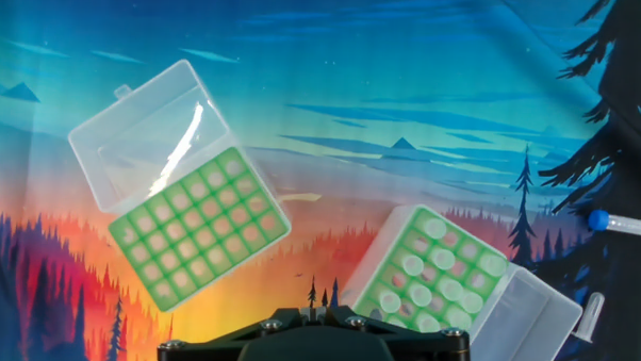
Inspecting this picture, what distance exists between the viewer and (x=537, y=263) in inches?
20.59

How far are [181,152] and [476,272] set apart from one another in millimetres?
326

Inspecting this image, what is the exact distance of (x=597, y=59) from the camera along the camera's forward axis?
0.53 m

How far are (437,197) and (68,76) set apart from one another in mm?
424

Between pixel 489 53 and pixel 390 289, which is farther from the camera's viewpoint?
pixel 489 53

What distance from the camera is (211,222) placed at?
0.39 m

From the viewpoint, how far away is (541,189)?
1.723ft

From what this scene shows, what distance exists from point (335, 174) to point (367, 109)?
0.08 meters

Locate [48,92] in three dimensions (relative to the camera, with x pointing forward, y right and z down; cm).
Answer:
(52.8, -29.7, -9.6)

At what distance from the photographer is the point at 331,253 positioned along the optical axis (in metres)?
0.52

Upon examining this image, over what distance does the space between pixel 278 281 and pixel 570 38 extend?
1.357 ft

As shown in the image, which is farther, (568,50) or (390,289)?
(568,50)

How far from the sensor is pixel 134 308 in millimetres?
522

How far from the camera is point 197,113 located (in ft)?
1.73

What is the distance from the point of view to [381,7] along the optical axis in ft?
1.74

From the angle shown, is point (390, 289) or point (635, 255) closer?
point (390, 289)

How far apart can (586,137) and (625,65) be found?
0.09 metres

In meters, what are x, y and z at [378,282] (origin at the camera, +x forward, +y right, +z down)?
(0.395, 0.048, 0.084)

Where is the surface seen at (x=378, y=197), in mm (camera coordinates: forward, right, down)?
(526, 64, 19)

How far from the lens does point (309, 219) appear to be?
0.53 m

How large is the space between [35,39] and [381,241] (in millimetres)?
434
